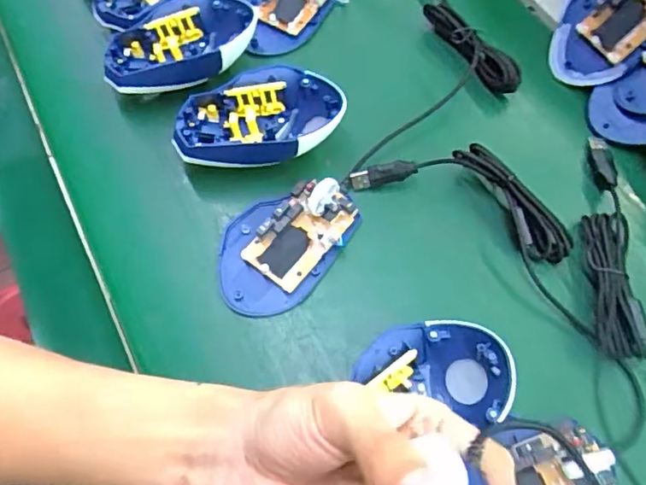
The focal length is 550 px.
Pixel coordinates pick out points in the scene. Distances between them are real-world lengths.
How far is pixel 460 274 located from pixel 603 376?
108 mm

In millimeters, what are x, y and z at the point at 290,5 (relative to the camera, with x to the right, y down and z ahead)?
(-28, -201, 471)

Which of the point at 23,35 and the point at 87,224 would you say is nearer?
the point at 87,224

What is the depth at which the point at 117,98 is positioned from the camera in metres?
0.446

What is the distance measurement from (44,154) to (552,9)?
16.79 inches

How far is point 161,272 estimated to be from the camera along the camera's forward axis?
15.03 inches

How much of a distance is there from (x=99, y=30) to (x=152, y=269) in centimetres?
22.8

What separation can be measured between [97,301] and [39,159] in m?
0.128

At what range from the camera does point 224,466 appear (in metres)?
0.243

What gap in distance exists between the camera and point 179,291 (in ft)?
1.229

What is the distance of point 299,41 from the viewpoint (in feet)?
1.509

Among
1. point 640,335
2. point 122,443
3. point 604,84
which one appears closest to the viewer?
point 122,443

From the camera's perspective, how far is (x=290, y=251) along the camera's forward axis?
1.228ft

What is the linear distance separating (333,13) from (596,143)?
238 mm

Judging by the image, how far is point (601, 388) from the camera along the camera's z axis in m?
0.341

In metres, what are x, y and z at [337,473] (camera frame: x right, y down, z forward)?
(0.006, 0.098, 0.236)

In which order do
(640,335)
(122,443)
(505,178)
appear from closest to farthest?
(122,443), (640,335), (505,178)

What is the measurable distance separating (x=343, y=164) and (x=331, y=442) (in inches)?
9.18

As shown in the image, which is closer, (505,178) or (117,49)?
(505,178)

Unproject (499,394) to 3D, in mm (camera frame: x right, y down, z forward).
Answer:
(97, 84, 304)

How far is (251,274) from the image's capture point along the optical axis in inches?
14.68

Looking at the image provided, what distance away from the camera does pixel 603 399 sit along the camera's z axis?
0.338 m

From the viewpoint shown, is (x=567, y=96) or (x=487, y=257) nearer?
(x=487, y=257)
